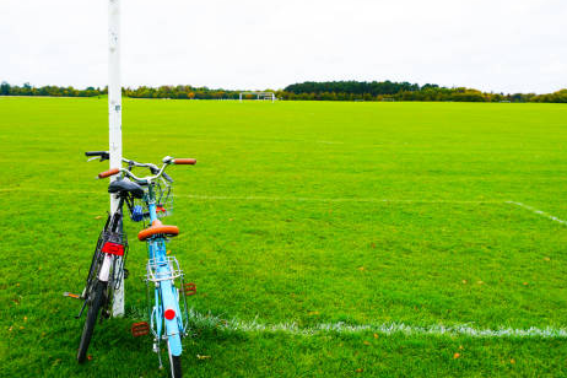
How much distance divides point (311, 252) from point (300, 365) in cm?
258

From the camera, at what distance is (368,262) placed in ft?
18.5

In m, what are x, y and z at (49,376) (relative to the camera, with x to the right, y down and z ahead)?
(-1.66, 1.33, 3.06)

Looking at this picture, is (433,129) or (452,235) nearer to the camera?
(452,235)

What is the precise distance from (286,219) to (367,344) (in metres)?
3.84

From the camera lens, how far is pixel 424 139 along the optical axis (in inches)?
864

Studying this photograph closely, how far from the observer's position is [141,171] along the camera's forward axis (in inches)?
455

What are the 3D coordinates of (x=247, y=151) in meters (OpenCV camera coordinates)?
(-1.32, -1.36, 16.11)

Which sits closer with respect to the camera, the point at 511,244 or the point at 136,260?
the point at 136,260

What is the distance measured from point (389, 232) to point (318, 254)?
1593 mm

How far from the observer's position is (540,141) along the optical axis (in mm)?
22121

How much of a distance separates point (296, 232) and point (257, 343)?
3.19 metres

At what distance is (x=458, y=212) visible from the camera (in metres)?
8.26

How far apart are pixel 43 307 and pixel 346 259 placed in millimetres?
3463

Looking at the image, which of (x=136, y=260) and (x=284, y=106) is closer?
(x=136, y=260)

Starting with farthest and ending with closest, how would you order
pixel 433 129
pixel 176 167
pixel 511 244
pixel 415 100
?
pixel 415 100 → pixel 433 129 → pixel 176 167 → pixel 511 244

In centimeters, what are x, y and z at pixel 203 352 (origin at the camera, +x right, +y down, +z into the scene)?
(-63, 128, 347)

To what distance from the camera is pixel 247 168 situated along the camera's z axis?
1243cm

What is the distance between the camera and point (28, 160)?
1270 centimetres

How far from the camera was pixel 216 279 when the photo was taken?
4.88 m

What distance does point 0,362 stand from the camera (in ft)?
10.4

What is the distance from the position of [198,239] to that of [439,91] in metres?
82.1

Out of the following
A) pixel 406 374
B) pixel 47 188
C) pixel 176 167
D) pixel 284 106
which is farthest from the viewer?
pixel 284 106
